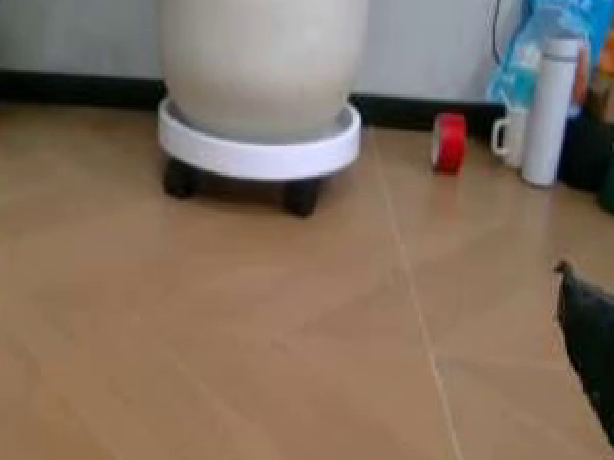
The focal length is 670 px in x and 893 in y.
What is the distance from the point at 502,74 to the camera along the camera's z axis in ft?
5.107

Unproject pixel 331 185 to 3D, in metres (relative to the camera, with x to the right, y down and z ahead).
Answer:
(0.044, -0.066, 1.380)

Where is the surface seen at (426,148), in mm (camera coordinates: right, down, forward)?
(263, -137, 1598)

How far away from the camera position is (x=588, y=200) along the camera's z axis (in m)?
1.416

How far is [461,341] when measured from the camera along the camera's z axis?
949 millimetres

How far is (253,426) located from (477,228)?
0.645m

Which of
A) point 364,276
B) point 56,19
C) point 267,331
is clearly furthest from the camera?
point 56,19

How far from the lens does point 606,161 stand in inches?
55.32

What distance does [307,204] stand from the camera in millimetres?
1240

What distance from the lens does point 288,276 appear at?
3.434 ft

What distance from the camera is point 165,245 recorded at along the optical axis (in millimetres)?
1095

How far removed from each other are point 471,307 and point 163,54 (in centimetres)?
63.4

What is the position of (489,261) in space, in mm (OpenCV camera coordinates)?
(294, 41, 1158)

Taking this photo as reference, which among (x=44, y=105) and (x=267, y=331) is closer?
(x=267, y=331)

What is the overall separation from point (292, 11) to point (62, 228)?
47.4cm

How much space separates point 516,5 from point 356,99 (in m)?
0.387

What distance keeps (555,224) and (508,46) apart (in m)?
0.465

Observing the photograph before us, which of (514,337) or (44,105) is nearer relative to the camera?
(514,337)

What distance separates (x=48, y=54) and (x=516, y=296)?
4.017 ft

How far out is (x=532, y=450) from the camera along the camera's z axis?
77.9 cm

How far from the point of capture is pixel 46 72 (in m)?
1.675

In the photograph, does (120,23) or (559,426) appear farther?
(120,23)

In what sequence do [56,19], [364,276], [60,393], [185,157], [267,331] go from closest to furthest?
[60,393], [267,331], [364,276], [185,157], [56,19]
